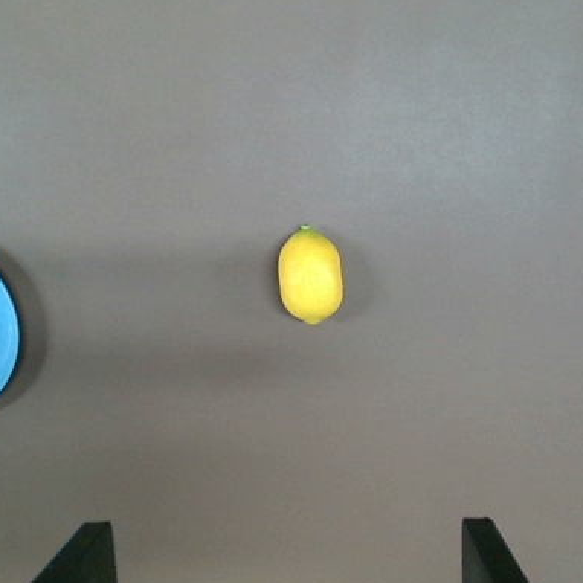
[request] Project the fingertip-to-yellow lemon vector onto the approach axis: how long is it? No need to be exact.
[reply] 15 in.
[request] Going by the picture from the wrist, should the gripper shift up or shift down to point at the yellow lemon?
[reply] Up.
